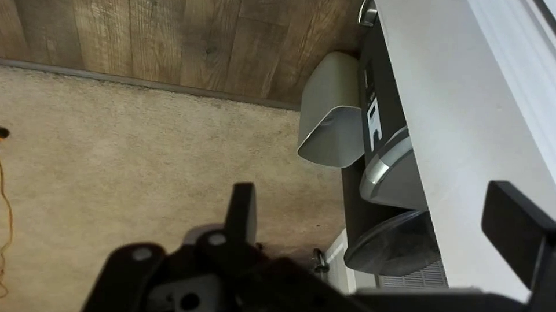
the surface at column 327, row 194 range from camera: 203.0 centimeters
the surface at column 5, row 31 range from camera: 129.4 centimeters
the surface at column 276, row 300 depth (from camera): 8.6 centimeters
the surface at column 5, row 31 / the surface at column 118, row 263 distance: 147.0 centimeters
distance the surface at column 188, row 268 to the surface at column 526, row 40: 51.1 centimeters
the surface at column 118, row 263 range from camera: 10.5 centimeters
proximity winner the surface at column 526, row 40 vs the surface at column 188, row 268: the surface at column 188, row 268
